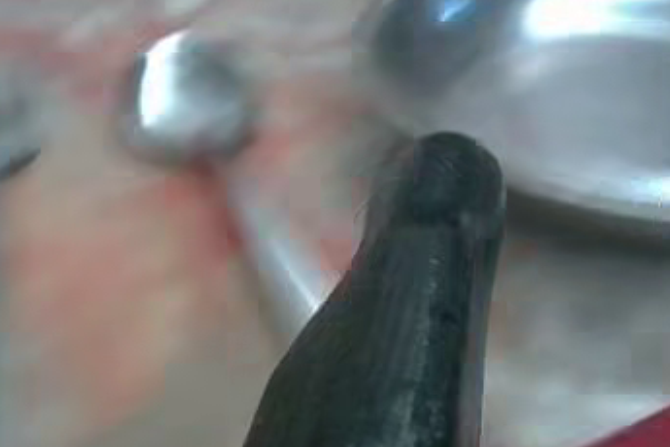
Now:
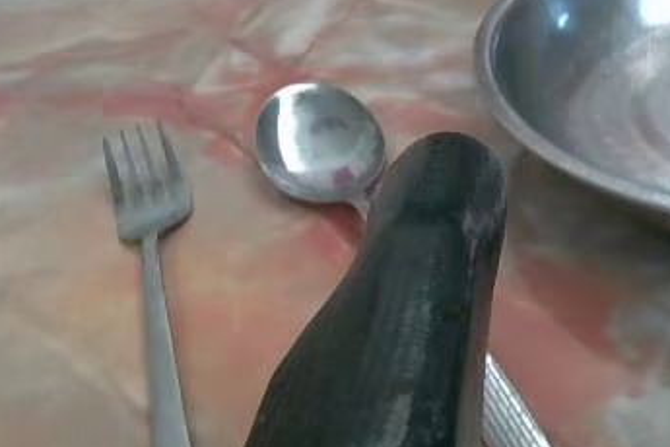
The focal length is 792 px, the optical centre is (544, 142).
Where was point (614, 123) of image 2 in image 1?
[488, 115]
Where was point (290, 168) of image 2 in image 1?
[149, 124]
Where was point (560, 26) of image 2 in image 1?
[450, 20]
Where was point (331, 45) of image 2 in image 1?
[217, 13]
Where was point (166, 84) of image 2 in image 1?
[30, 29]
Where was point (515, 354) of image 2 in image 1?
hidden
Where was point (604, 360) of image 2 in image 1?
hidden
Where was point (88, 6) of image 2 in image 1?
out of view
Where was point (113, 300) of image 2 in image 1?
out of view
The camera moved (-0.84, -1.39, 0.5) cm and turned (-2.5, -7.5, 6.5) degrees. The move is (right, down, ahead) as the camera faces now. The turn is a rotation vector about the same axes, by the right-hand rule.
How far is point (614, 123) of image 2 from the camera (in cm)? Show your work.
Same point in image 1: (488, 115)
Lens distortion: small
Corrected for the turn = (488, 115) rotated by (2.5, 7.5, -6.5) degrees = (587, 81)
Disparity in y = 81 - 123 = -42 px
Pixels from centre = 81 - 142 = -61 px
Depth = (focal length · move down - pixels from centre · move ahead) / disparity = (792 · (-1.39) - (-61) · 0.5) / (-42) = (-1100.88 - (-30.5)) / (-42) = -1070.38 / (-42) = 25.5 cm
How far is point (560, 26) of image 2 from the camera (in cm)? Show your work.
Same point in image 1: (450, 20)
Lens distortion: small
Corrected for the turn = (450, 20) rotated by (2.5, 7.5, -6.5) degrees = (538, -9)
Disparity in y = -9 - 26 = -35 px
Pixels from centre = -9 - 142 = -151 px
Depth = (focal length · move down - pixels from centre · move ahead) / disparity = (792 · (-1.39) - (-151) · 0.5) / (-35) = (-1100.88 - (-75.5)) / (-35) = -1025.38 / (-35) = 29.3 cm
